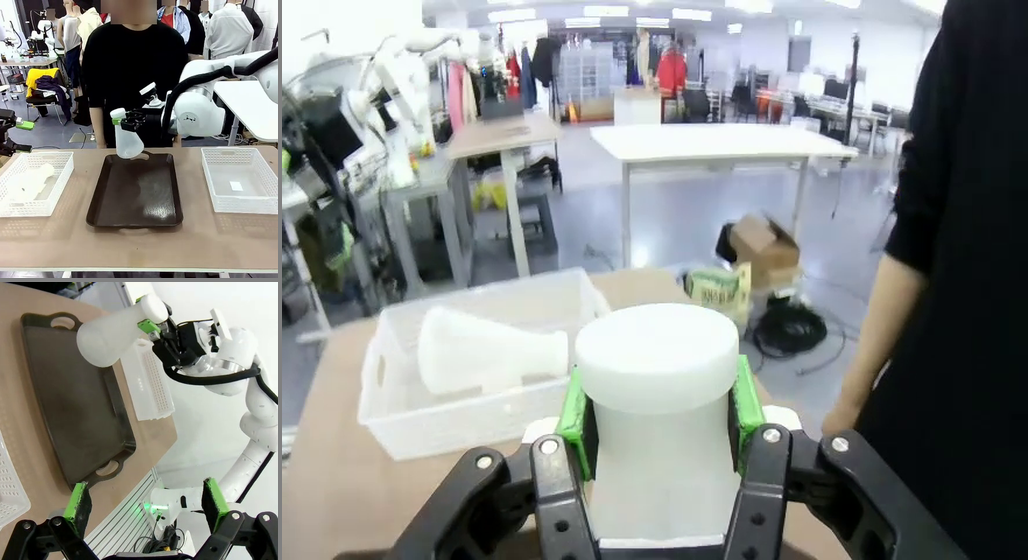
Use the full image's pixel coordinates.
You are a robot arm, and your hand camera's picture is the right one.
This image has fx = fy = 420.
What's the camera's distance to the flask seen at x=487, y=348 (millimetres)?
451
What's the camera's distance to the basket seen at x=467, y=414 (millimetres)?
366
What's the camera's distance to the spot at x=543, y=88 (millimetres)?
3711
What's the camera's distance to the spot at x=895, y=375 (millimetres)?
410
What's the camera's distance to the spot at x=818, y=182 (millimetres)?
4270
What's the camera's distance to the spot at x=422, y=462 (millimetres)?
377
